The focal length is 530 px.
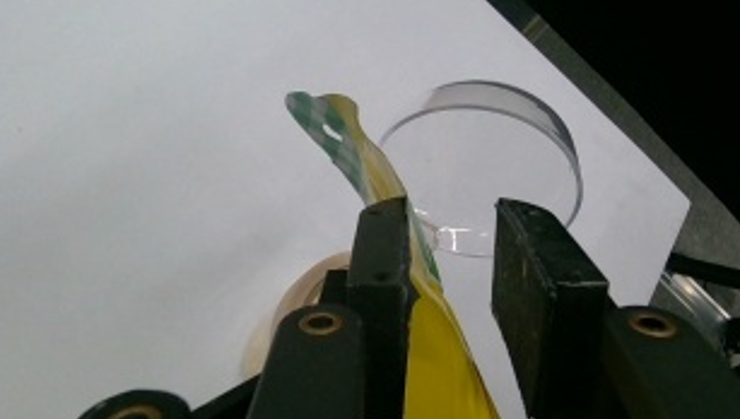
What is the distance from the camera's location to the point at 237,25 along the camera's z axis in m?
0.362

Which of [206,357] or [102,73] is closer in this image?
[206,357]

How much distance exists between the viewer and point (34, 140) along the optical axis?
11.41 inches

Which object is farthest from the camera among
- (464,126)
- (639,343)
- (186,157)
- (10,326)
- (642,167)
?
(642,167)

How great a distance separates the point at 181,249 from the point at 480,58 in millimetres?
283

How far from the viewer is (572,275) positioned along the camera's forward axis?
3.10 inches

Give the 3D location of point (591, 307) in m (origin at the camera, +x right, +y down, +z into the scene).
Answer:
(0.034, 0.015, 0.077)

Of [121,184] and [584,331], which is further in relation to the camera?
[121,184]

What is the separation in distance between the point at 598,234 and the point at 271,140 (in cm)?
26.3

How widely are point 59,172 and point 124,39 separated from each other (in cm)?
9.5

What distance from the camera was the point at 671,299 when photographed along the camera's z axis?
4.405ft

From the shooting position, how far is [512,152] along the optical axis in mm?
186

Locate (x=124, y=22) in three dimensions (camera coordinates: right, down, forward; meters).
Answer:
(-0.150, -0.114, 0.334)

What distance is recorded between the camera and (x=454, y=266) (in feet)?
1.156

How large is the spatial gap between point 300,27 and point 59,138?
0.567 feet

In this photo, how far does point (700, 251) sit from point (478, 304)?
1.373 metres

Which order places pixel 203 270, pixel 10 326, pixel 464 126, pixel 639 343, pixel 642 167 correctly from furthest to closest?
pixel 642 167, pixel 203 270, pixel 10 326, pixel 464 126, pixel 639 343

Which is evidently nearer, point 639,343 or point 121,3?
point 639,343

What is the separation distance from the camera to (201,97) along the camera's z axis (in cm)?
33.4

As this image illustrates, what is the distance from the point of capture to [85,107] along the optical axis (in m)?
0.306

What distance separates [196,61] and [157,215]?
0.350ft

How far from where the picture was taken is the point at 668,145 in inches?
46.92

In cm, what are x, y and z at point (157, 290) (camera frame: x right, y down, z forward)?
(-11.2, 4.3, 28.2)
